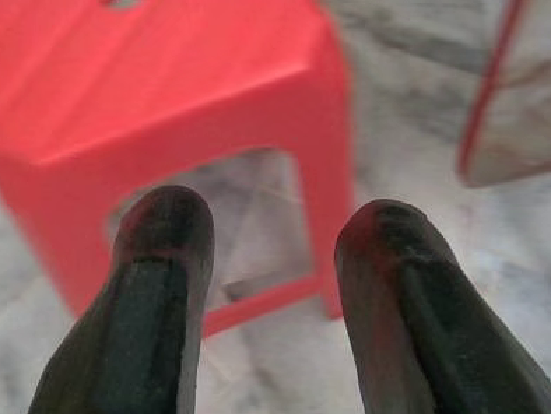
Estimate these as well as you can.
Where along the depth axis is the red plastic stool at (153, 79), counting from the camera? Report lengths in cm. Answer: 38.5
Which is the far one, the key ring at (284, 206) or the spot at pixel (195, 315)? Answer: Not in frame.
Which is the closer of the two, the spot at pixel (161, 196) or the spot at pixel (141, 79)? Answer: spot at pixel (161, 196)
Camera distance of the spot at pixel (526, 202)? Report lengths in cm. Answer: 82.1
